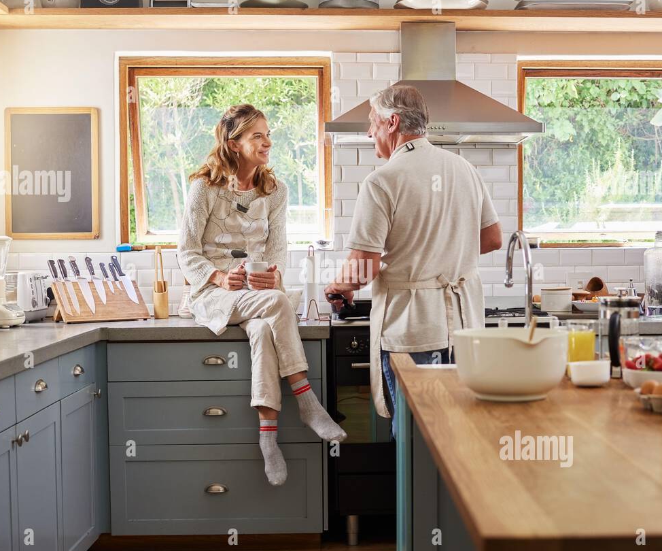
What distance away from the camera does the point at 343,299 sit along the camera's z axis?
3.55 m

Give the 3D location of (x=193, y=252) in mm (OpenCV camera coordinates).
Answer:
(-571, -97, 3551)

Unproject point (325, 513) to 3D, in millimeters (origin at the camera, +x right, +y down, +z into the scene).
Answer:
(-23, 963, 3421)

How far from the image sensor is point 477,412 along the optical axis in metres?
1.53

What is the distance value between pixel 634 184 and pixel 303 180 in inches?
66.7

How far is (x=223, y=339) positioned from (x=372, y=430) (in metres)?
0.71

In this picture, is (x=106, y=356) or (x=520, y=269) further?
(x=520, y=269)

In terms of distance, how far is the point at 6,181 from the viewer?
411 cm

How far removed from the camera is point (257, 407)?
10.8ft

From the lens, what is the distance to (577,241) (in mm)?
4337

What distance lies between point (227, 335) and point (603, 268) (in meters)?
2.00

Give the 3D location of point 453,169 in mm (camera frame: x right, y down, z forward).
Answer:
(413, -355, 2884)

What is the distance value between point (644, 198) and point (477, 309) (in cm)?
186

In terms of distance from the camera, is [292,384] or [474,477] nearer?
[474,477]

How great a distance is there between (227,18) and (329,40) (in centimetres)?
51

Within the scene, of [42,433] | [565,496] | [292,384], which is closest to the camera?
[565,496]

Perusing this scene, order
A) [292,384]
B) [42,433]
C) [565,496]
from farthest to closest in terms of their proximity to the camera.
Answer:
[292,384] → [42,433] → [565,496]

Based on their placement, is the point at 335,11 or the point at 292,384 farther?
the point at 335,11

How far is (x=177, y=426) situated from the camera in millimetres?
3403

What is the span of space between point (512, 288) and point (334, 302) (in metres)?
1.09

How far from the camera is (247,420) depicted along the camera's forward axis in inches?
134

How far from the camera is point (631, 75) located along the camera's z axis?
14.3ft

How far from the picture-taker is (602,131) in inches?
172
